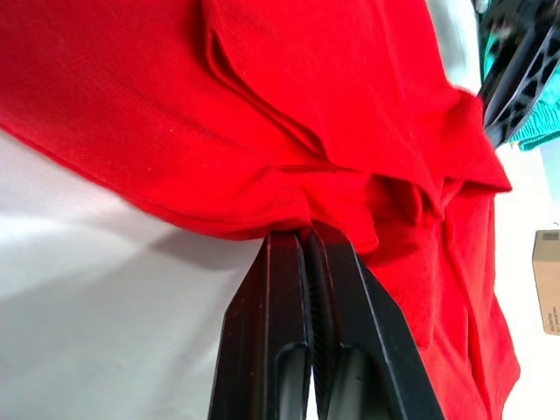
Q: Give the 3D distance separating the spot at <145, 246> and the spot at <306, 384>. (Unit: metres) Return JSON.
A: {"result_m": 0.049}
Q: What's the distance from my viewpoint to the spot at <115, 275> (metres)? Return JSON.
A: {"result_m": 0.081}
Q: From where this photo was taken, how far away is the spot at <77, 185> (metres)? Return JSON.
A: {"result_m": 0.075}
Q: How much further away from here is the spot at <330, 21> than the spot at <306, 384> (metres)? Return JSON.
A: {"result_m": 0.044}
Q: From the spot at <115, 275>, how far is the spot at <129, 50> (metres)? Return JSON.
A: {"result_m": 0.051}
